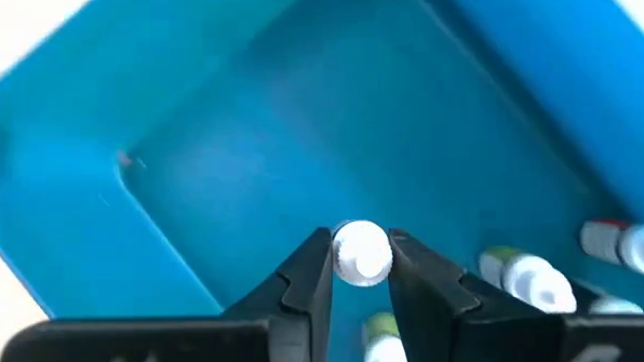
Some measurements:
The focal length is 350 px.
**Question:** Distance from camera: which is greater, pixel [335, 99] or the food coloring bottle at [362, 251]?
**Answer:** pixel [335, 99]

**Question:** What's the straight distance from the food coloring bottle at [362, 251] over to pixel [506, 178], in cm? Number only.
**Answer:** 10.3

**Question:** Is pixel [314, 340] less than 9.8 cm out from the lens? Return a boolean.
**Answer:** True

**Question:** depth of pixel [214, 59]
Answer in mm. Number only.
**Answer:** 165

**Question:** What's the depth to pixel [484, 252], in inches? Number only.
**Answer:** 6.3

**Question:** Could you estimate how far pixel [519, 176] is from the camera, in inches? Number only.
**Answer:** 6.3

